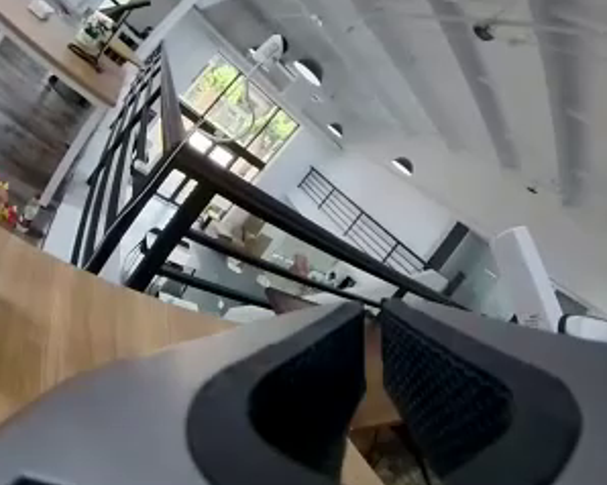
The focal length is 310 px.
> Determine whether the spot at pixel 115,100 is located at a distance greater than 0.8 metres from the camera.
Yes.
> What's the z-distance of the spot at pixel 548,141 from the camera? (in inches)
Roughly 132.8 inches.
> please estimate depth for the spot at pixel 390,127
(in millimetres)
Roughly 6808 millimetres.
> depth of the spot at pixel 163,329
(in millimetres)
Roughly 664 millimetres.
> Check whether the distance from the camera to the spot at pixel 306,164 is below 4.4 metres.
No.
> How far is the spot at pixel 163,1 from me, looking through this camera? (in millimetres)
Roughly 3986 millimetres.
